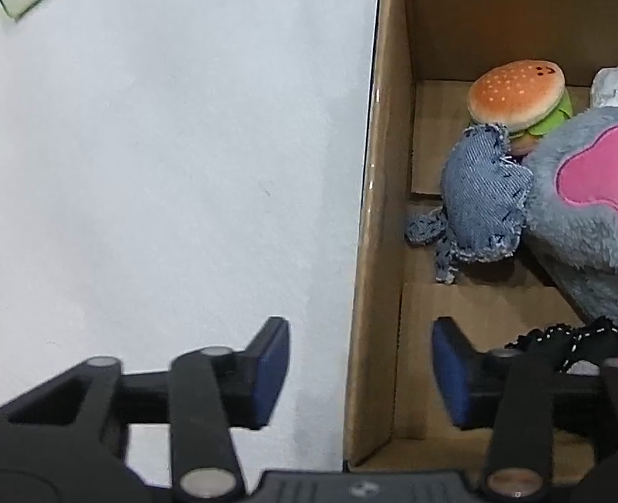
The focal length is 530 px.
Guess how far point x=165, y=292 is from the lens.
10.4 inches
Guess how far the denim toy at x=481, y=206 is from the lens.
7.1 inches
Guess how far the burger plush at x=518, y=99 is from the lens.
7.5 inches
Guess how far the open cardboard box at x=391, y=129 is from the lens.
6.5 inches
